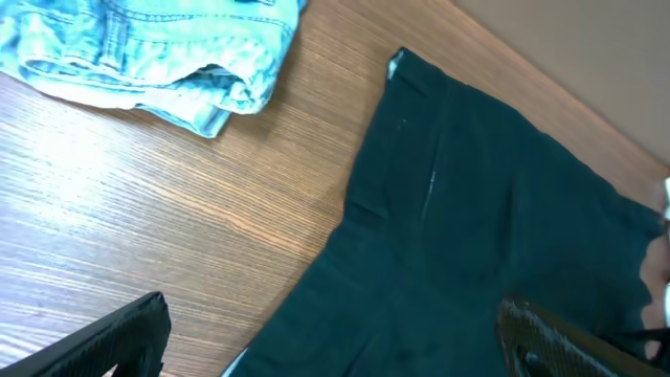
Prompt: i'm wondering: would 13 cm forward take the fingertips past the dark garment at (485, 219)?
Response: No.

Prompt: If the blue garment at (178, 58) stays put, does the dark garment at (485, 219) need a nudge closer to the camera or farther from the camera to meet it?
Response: Closer.

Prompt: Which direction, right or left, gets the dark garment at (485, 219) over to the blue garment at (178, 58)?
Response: Left.

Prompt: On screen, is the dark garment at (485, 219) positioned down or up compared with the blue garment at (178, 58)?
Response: Down.

